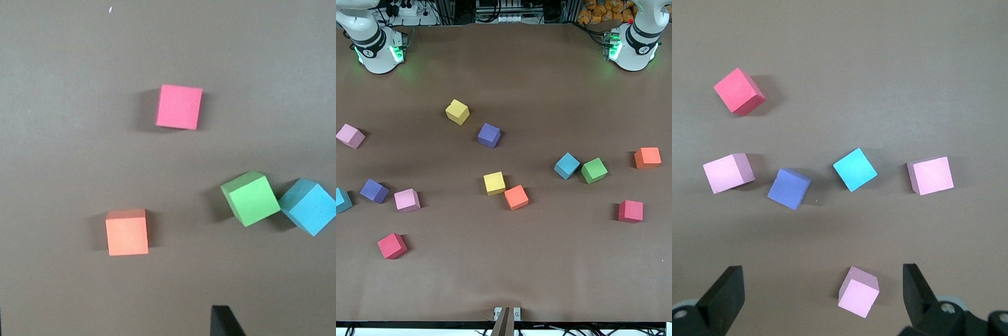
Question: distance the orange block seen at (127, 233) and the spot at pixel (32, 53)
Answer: 12.8 inches.

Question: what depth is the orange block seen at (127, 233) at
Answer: 21.7 inches.

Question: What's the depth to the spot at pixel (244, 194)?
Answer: 22.2 inches.

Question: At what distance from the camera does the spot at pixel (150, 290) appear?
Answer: 24.8 inches.

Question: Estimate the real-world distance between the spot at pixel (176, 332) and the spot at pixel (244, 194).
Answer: 11.4 inches.

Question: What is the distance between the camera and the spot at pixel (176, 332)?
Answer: 25.3 inches.

